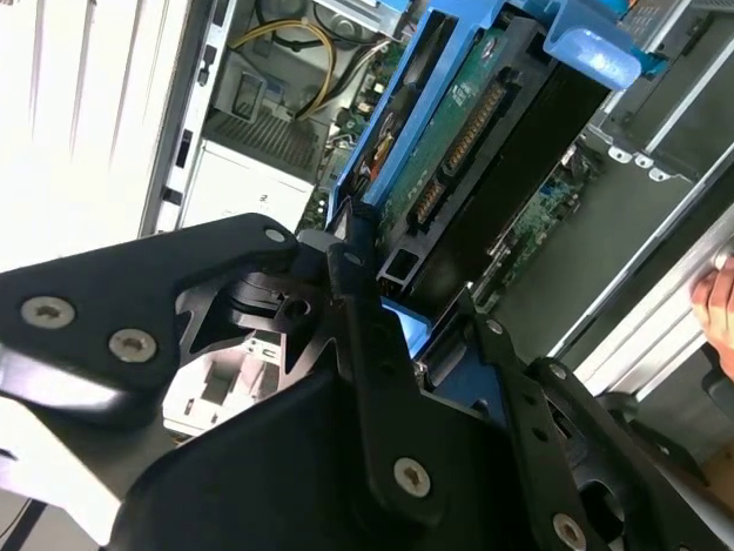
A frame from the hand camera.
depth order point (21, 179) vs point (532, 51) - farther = point (21, 179)
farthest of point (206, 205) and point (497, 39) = point (206, 205)
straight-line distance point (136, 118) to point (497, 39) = 44 cm
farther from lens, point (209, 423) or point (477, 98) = point (209, 423)
